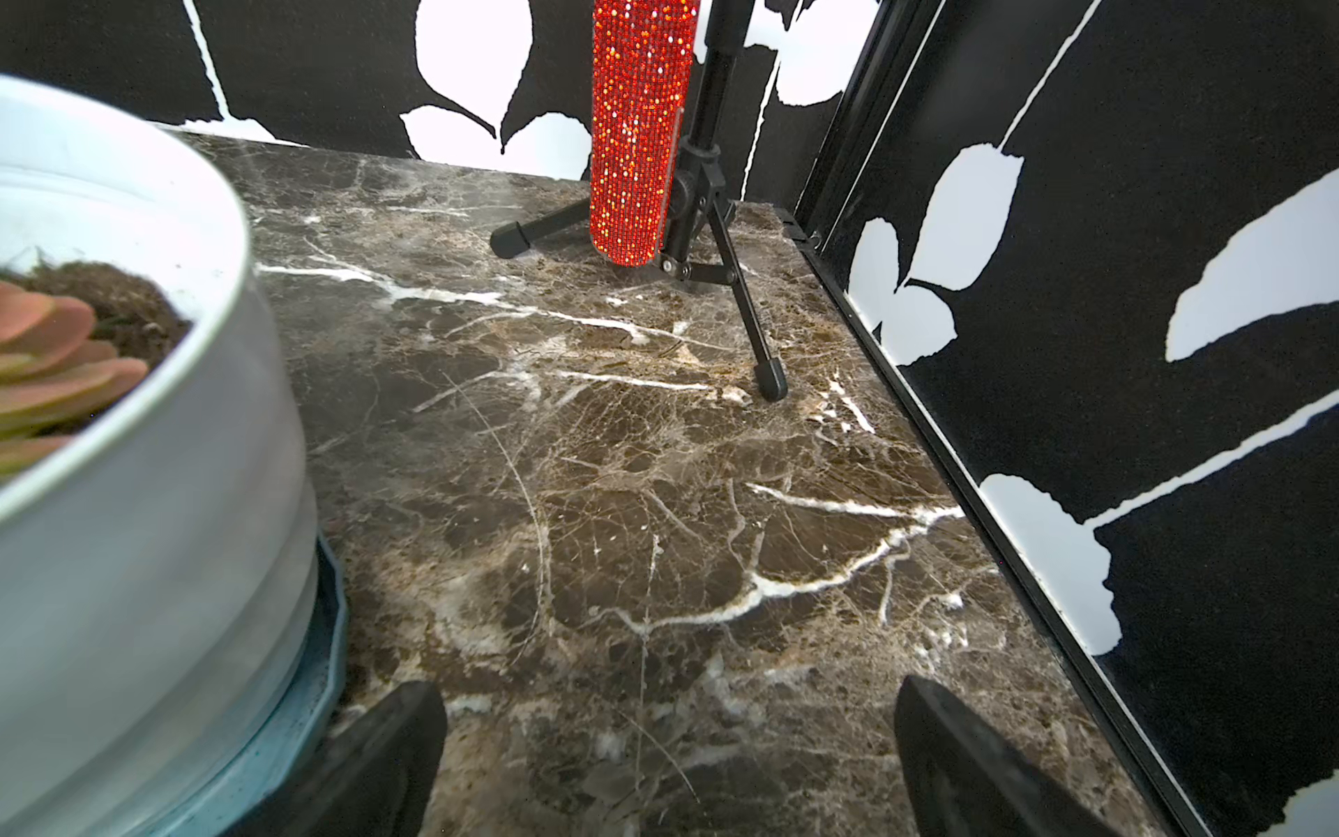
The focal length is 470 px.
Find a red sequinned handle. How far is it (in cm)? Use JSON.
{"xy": [644, 30], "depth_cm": 16.4}
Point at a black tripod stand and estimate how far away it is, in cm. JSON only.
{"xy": [699, 204], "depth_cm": 25.8}
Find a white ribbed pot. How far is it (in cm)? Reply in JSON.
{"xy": [155, 527], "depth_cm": 6.4}
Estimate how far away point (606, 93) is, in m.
0.184
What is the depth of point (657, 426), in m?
0.234
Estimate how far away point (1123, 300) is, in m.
0.247
